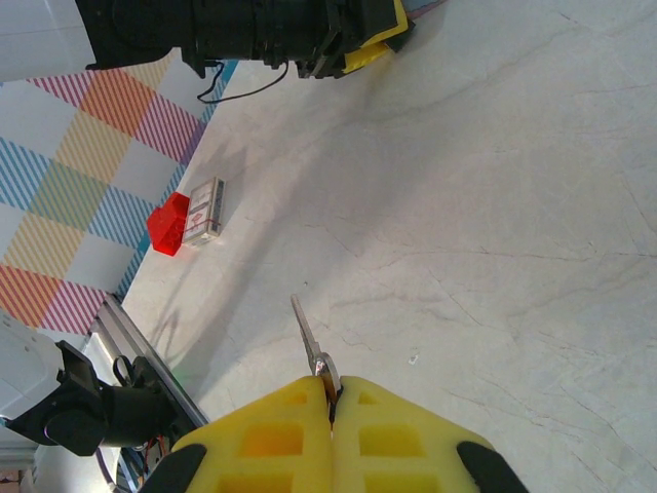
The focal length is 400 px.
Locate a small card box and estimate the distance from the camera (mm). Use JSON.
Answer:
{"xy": [207, 212], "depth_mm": 529}

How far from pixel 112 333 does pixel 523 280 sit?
618 mm

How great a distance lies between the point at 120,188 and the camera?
2.231 ft

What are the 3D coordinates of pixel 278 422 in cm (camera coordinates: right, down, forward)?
(-0.8, 3.1, 7.1)

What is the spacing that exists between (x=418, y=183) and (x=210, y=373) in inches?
11.75

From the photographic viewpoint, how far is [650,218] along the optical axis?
227 millimetres

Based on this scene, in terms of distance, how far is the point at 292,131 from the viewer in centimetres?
49.7

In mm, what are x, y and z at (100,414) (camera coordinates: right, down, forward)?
(-220, 164, 393)

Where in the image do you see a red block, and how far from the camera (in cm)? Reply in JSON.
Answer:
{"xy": [167, 223], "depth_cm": 57.0}

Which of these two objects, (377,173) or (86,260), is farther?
(86,260)

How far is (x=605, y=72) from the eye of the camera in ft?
0.889

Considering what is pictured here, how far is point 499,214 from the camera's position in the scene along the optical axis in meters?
0.287

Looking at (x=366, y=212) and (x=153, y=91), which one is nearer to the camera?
(x=366, y=212)

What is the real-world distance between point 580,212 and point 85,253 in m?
0.702

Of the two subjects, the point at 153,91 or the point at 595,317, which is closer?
the point at 595,317

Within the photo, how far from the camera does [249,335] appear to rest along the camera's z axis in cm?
42.1

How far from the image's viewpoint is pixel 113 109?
0.643 meters

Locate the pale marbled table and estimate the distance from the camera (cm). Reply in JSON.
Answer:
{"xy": [513, 205], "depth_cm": 28.1}

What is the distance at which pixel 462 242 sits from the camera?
0.978ft

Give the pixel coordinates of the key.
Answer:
(309, 344)

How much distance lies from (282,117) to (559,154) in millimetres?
346
